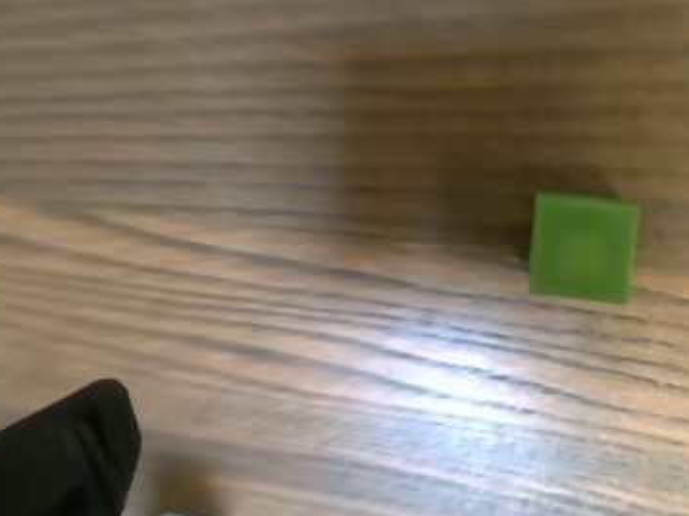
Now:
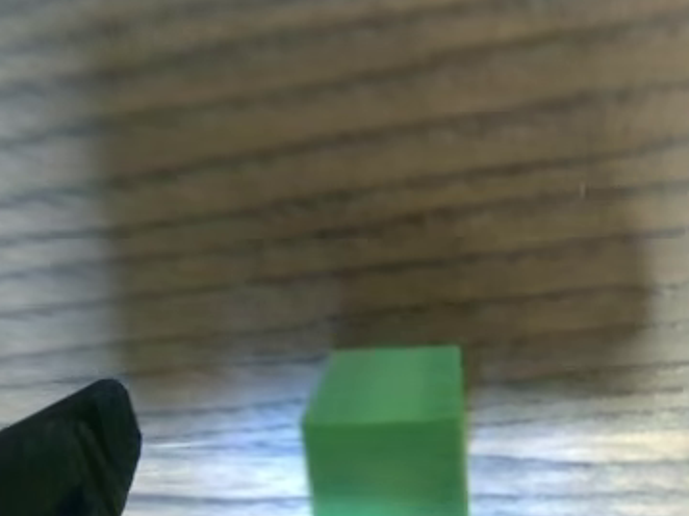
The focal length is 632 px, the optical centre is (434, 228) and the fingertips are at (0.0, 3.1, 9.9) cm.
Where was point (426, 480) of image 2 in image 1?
[606, 249]
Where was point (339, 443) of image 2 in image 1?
[557, 216]
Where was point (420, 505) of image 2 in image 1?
[599, 269]
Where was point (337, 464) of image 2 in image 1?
[553, 230]
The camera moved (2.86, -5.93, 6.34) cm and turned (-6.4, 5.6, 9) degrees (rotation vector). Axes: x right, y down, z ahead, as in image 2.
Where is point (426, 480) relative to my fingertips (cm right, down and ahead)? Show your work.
Same point in image 1: (606, 249)
Lens distortion: small
Without the rotation = (606, 249) rotated by (6.4, -5.6, -9) degrees = (538, 157)
Disparity in y = 157 - 480 = -323 px
Pixels from centre = 157 - 228 = -71 px
Depth = (focal length * move down - pixels from centre * move ahead) / disparity = (632 * (-5.93) - (-71) * 6.34) / (-323) = (-3747.76 - (-450.14)) / (-323) = -3297.62 / (-323) = 10.2 cm
Right of the camera = (x - centre x) * depth / focal length = (426 - 434) * 10.2 / 632 = -0.1 cm
Down from the camera = (y - centre y) * depth / focal length = (480 - 228) * 10.2 / 632 = 4.1 cm
From the fingertips = (right, down, depth) - fingertips = (-0.1, 4.1, 10.2) - (0.0, 3.1, 9.9) = (-0.1, 1.0, 0.3) cm
If I closed now, would that point be between the fingertips? maybe
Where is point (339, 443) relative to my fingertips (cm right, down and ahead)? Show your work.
Same point in image 1: (557, 216)
Lens distortion: small
Without the rotation = (557, 216) rotated by (6.4, -5.6, -9) degrees = (486, 132)
Disparity in y = 132 - 443 = -311 px
Pixels from centre = 132 - 228 = -96 px
Depth = (focal length * move down - pixels from centre * move ahead) / disparity = (632 * (-5.93) - (-96) * 6.34) / (-311) = (-3747.76 - (-608.64)) / (-311) = -3139.12 / (-311) = 10.1 cm
Right of the camera = (x - centre x) * depth / focal length = (339 - 434) * 10.1 / 632 = -1.5 cm
Down from the camera = (y - centre y) * depth / focal length = (443 - 228) * 10.1 / 632 = 3.4 cm
From the fingertips = (right, down, depth) - fingertips = (-1.5, 3.4, 10.1) - (0.0, 3.1, 9.9) = (-1.5, 0.3, 0.2) cm
If I closed now, would that point be between the fingertips? yes
